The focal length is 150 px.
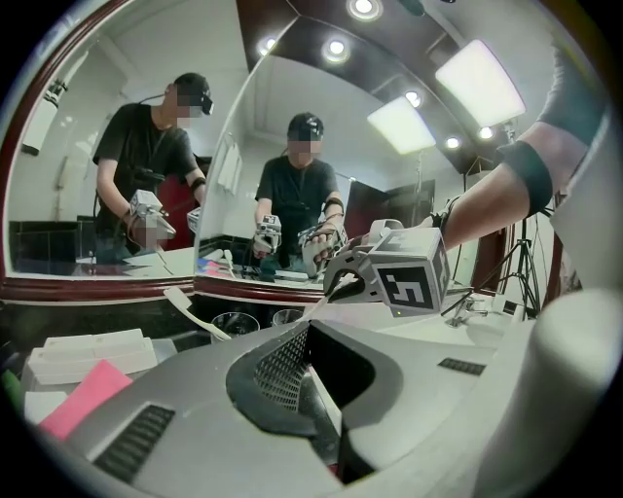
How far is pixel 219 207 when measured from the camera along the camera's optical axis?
1175 mm

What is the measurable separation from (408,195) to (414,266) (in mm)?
2204

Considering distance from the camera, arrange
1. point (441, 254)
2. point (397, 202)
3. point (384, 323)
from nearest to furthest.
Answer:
point (441, 254), point (384, 323), point (397, 202)

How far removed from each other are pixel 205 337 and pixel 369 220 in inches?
82.12

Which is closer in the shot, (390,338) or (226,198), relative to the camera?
(390,338)

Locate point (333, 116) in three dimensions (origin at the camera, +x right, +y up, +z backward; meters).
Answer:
(0.229, 1.201, -1.079)

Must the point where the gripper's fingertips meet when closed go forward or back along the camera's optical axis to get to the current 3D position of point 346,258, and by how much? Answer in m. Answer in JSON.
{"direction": "forward", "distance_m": 0.100}

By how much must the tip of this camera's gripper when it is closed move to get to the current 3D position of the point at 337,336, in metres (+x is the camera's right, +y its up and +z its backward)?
(0.010, -0.001, 0.029)

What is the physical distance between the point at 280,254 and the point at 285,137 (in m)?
1.49

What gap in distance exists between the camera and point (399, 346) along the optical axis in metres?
0.06

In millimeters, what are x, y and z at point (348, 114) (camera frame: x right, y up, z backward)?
(349, 1171, -1014)

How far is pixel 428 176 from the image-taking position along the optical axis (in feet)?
4.49

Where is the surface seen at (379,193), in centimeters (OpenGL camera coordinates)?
(103.7, 78.8, -196.9)

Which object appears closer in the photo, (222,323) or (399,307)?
(399,307)

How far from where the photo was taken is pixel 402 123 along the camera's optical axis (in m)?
0.64

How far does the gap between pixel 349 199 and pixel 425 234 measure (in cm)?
187.2

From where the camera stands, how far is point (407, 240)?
0.14m

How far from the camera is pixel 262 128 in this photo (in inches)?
54.54

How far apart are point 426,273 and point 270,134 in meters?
2.02

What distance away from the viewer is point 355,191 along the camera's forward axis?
6.107ft

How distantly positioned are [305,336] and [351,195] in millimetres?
1994

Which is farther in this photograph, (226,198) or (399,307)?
(226,198)

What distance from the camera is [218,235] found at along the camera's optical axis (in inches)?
52.83

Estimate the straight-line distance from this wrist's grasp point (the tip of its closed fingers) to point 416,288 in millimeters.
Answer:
97

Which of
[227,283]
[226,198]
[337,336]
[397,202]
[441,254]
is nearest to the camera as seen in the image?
[337,336]

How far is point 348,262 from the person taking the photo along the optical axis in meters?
0.21

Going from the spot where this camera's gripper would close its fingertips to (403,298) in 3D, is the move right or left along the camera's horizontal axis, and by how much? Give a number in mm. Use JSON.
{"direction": "right", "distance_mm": 94}
